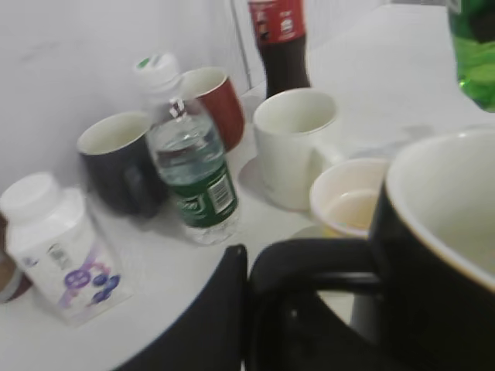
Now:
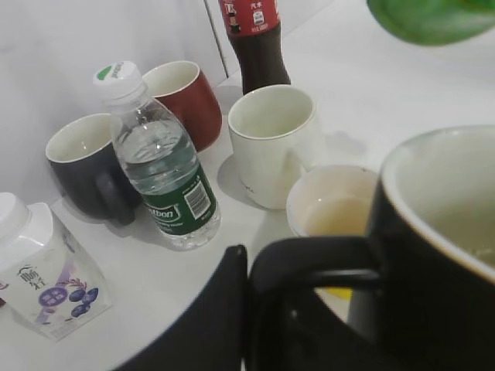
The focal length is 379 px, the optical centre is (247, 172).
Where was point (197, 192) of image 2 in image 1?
[221, 186]
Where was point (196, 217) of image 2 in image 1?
[218, 211]
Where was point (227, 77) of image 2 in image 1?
[250, 88]
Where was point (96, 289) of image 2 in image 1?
[117, 277]
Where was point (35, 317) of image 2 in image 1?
[58, 299]
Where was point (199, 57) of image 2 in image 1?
[226, 66]
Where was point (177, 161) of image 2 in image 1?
[205, 152]
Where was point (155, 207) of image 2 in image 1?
[179, 198]
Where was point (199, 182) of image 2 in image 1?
[223, 175]
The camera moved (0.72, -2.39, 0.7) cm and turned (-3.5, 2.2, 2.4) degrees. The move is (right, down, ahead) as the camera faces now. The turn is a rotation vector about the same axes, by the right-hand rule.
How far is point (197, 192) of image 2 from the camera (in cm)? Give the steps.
In image 1: (221, 186)
Lens distortion: small
Corrected for the turn = (221, 186) rotated by (3.5, -2.2, -2.4) degrees = (206, 164)
Parallax in y = 164 - 192 = -28 px
Pixels from centre = 164 - 172 = -8 px
Depth = (focal length * move down - pixels from centre * move ahead) / parallax = (379 * (-2.39) - (-8) * 0.7) / (-28) = (-905.81 - (-5.6)) / (-28) = -900.21 / (-28) = 32.2 cm
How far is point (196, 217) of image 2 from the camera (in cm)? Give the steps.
In image 1: (218, 211)
Lens distortion: small
Corrected for the turn = (218, 211) rotated by (3.5, -2.2, -2.4) degrees = (205, 189)
Parallax in y = 189 - 217 = -28 px
Pixels from centre = 189 - 172 = 17 px
Depth = (focal length * move down - pixels from centre * move ahead) / parallax = (379 * (-2.39) - 17 * 0.7) / (-28) = (-905.81 - 11.9) / (-28) = -917.71 / (-28) = 32.8 cm
